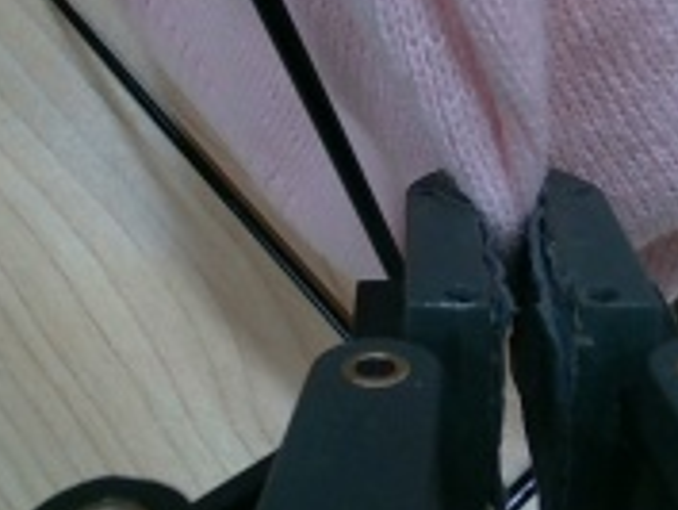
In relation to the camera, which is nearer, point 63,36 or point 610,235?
point 610,235

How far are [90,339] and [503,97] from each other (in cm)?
14.0

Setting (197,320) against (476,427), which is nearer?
(476,427)

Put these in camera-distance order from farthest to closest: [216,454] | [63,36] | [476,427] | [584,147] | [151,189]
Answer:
[63,36] → [151,189] → [216,454] → [584,147] → [476,427]

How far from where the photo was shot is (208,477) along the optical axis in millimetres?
185

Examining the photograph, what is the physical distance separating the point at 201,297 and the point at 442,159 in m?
0.118

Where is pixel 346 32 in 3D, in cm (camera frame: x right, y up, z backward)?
(0.1, 2.6, -9.5)

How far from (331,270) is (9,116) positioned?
9.6cm

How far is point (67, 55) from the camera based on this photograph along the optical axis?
23.2 centimetres

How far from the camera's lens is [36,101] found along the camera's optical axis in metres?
0.227

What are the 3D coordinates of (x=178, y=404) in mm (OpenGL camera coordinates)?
(-35, -32, -192)

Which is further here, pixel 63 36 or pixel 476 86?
pixel 63 36

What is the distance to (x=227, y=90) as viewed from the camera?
0.519 feet

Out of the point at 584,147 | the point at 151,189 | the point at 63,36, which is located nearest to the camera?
the point at 584,147

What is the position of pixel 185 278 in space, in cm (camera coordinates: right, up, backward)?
(-3.6, -0.5, -20.4)

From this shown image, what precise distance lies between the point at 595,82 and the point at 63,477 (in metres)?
0.146

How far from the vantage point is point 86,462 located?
0.620ft

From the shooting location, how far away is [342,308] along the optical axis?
0.644 feet

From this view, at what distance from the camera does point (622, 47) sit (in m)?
0.089

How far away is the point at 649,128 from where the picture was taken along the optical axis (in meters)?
0.095

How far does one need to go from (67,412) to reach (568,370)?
5.71 inches

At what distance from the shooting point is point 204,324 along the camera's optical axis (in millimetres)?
199
